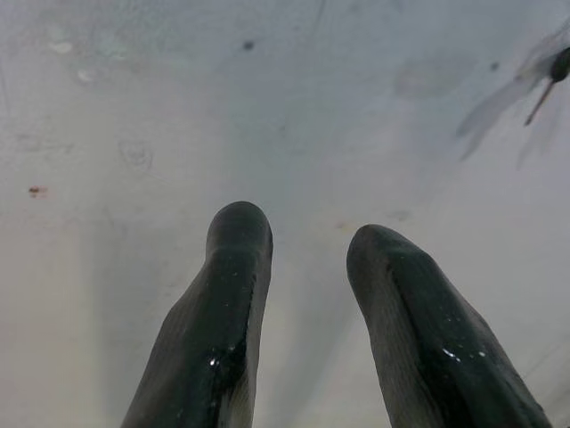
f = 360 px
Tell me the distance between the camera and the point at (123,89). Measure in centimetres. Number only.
31.1
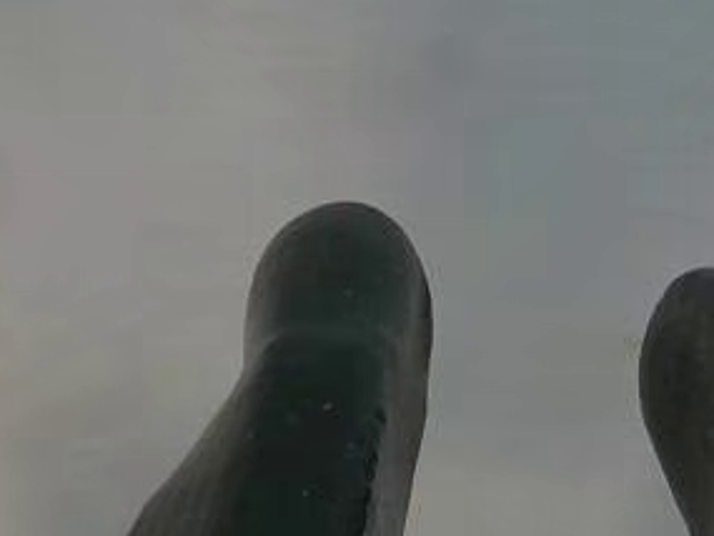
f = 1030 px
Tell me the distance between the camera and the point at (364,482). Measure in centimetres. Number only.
6.4
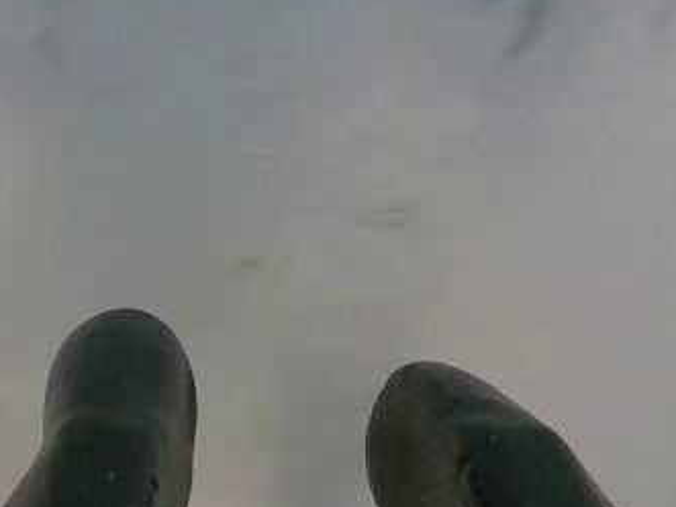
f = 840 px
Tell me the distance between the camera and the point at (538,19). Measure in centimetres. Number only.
38.3
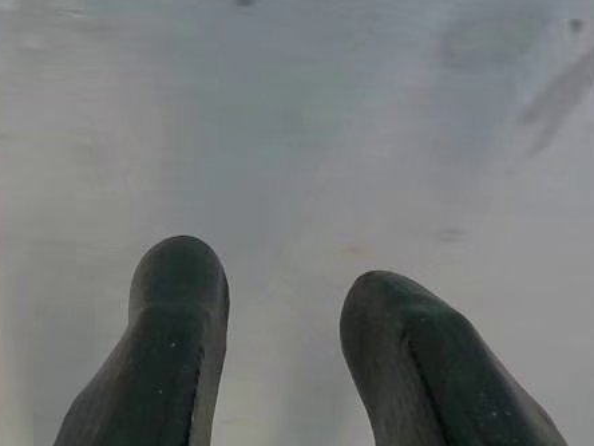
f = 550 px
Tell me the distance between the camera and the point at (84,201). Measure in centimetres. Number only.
39.3
